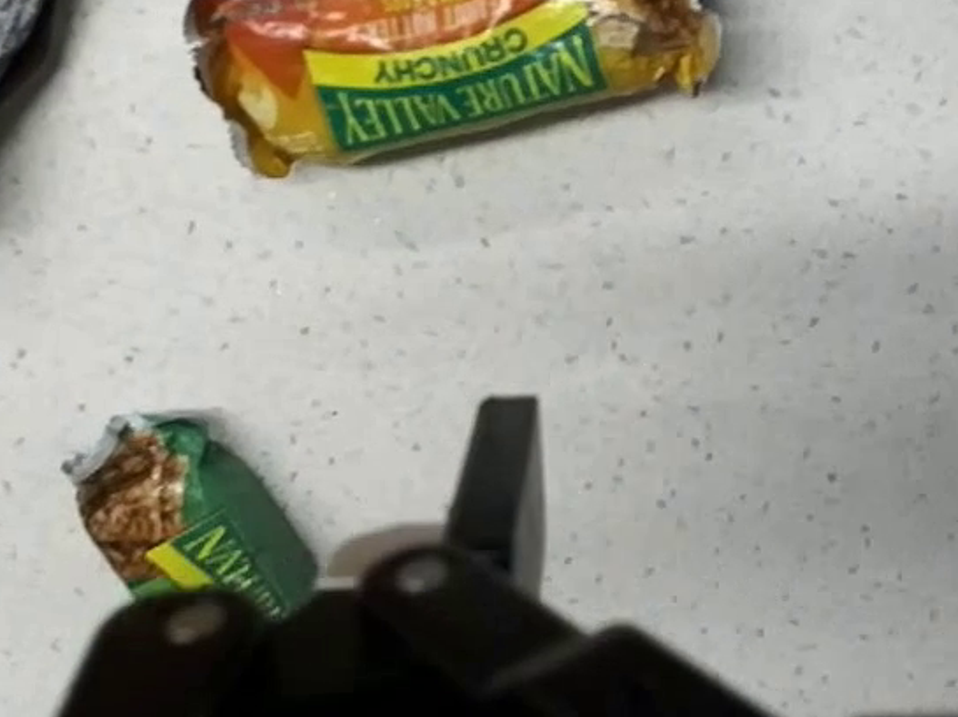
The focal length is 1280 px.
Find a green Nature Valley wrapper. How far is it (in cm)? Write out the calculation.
Pixel: (185, 519)
Edges: (120, 576), (255, 475)
Size in pixels = sqrt((255 - 120)**2 + (576 - 475)**2) = 169 px
Real size ~ 4.3 cm
Distance = focal length * real size / size in pixels = 1280 * 4.3 / 169 = 32.6 cm
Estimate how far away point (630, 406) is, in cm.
33.4
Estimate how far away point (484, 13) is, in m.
0.281
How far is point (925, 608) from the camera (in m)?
0.340
